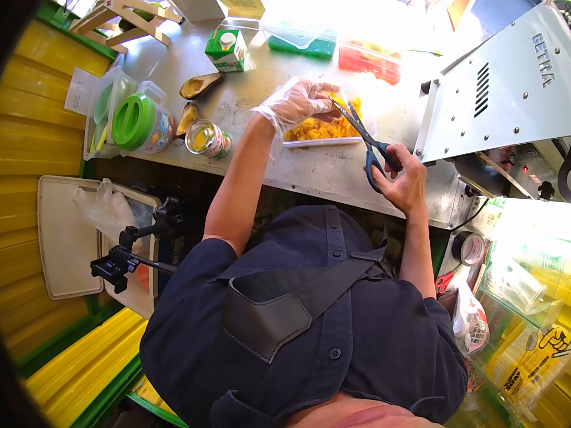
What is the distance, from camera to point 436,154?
1.163 ft

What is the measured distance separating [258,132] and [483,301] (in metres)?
0.804

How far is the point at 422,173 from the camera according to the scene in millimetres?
339

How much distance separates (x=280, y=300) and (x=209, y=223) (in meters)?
0.234

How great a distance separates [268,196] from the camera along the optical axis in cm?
138.0

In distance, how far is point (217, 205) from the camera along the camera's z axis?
14.54 inches

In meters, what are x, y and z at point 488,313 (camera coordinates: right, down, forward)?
(0.698, 0.370, 0.466)

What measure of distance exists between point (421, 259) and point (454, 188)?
27.0 cm

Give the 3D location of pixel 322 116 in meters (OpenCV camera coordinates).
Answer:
(0.064, -0.178, 0.371)

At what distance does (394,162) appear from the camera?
0.385 meters

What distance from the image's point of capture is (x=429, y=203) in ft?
1.549

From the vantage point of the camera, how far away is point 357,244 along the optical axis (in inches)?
14.23

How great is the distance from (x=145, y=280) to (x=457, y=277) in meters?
1.142

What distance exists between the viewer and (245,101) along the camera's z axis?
0.498 meters

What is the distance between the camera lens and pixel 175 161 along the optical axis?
0.520 meters

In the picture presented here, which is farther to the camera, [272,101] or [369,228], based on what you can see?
[369,228]

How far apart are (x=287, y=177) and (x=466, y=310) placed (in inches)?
24.59

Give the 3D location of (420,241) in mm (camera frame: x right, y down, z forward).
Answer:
(248, 53, 352)

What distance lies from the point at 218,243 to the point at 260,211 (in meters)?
1.056
